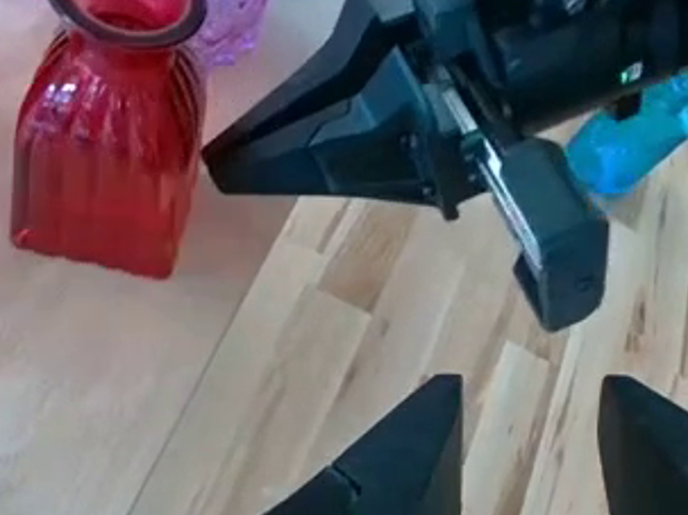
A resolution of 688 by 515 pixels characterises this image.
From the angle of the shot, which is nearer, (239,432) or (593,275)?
(593,275)

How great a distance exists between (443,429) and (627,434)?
0.02 metres

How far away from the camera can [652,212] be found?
1.884ft

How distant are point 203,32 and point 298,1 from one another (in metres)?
0.07

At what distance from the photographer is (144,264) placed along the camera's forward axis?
10.66 inches

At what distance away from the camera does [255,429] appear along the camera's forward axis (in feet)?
1.35

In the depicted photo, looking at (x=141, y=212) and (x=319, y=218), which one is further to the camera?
(x=319, y=218)

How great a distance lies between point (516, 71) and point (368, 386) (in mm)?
262

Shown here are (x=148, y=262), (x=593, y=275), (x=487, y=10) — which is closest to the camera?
(x=593, y=275)

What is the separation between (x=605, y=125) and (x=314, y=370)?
0.28 meters

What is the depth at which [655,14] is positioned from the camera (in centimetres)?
21.5

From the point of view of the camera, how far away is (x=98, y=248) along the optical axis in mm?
265

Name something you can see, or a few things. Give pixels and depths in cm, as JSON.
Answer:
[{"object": "small red vase", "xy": [105, 128], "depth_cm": 22.0}]

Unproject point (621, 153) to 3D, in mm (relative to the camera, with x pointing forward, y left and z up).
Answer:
(527, -206, 79)

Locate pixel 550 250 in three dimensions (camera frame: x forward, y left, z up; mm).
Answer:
(180, -52, 2)

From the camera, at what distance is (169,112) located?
0.729ft

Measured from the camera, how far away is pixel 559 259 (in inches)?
7.28

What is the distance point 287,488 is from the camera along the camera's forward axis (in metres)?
0.40
